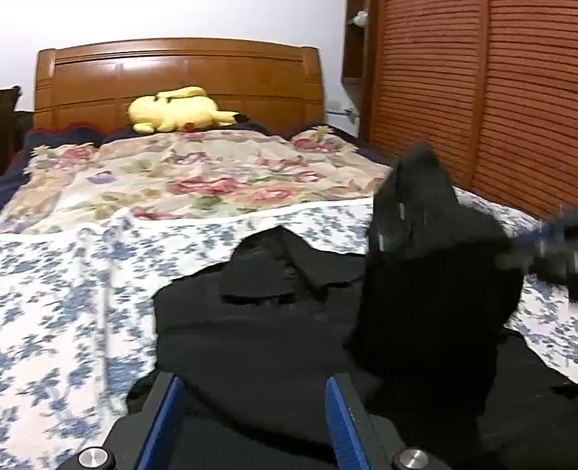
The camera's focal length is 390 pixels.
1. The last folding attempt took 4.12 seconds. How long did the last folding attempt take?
It took 4.12 seconds.
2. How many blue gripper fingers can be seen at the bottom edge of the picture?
Two
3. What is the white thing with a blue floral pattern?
It is a bed sheet.
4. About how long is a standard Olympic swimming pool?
A standard Olympic swimming pool is 50 metres long.
5. Is point (223, 144) located more distant from the camera compared to the bed at (23, 307)? Write 1 for yes and 0 for no.
1
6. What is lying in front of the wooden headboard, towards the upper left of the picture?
A yellow plush toy
